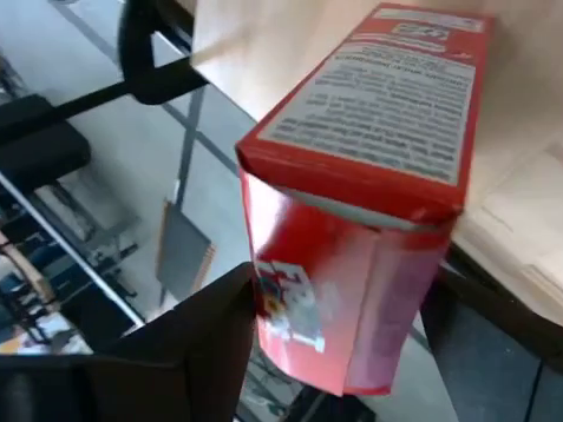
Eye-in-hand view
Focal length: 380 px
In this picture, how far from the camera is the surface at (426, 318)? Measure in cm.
Roughly 10 centimetres

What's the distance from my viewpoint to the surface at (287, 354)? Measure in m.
Roughly 0.10 metres

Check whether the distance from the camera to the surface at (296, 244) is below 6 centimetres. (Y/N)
N

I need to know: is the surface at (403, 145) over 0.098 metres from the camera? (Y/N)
N

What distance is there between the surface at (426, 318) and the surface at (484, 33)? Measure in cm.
Roughly 10 centimetres

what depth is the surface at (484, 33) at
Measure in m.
Roughly 0.13 metres

